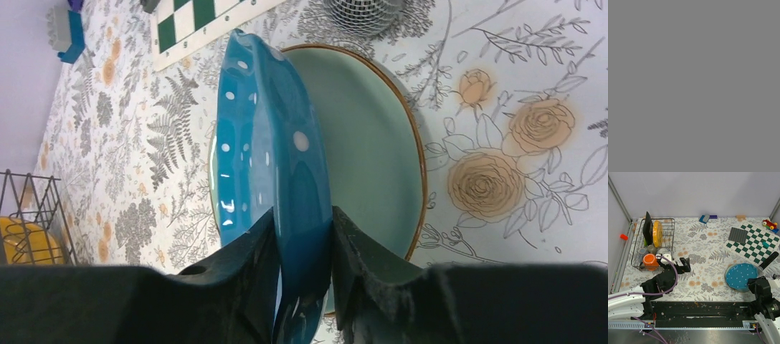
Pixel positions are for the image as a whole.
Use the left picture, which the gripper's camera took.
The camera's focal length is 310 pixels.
fingertips to the pale plate at [366, 143] along approach axis	2.7 inches.
required lateral move for the pale plate at [366, 143]	Right.
